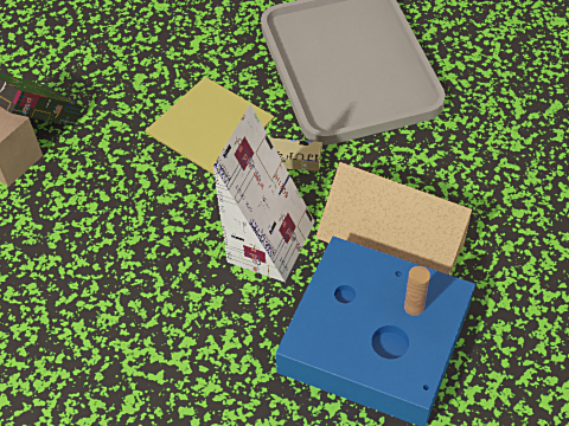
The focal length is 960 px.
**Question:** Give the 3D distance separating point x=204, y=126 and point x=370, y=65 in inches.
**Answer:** 6.9

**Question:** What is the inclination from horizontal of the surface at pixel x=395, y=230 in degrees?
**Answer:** 44

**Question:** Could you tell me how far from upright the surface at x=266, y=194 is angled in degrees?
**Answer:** 22

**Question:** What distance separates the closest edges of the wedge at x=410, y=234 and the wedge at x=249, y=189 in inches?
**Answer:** 0.3

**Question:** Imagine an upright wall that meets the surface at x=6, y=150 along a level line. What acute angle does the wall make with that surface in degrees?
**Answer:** 0

